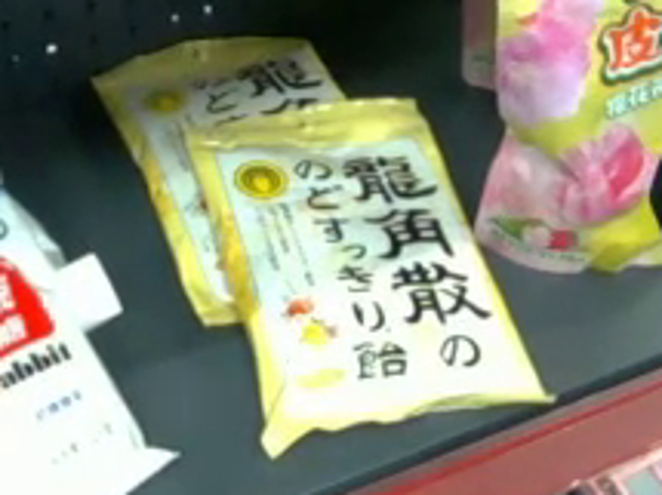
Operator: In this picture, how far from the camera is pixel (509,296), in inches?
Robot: 20.7
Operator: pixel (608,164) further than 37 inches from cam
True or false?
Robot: false
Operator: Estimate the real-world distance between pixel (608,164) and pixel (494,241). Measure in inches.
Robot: 2.9
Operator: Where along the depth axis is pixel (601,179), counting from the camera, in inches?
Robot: 19.5
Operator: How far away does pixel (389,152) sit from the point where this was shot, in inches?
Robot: 21.7
